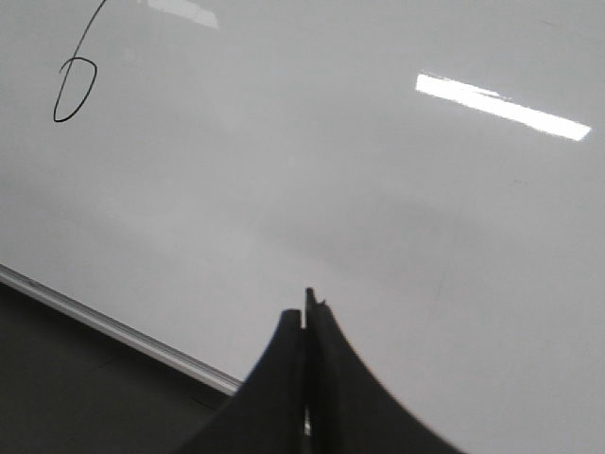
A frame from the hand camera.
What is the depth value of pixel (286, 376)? 3.2 inches
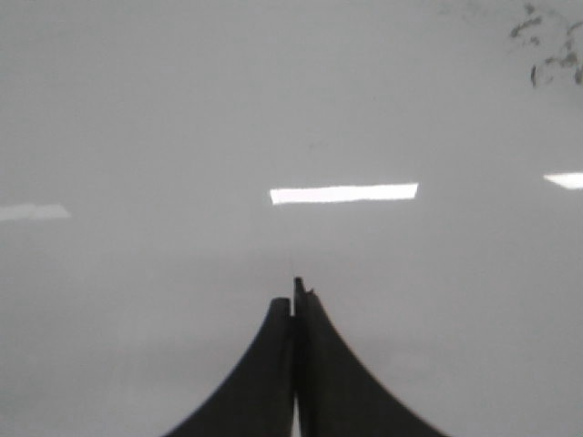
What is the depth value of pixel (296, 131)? 12.6 inches
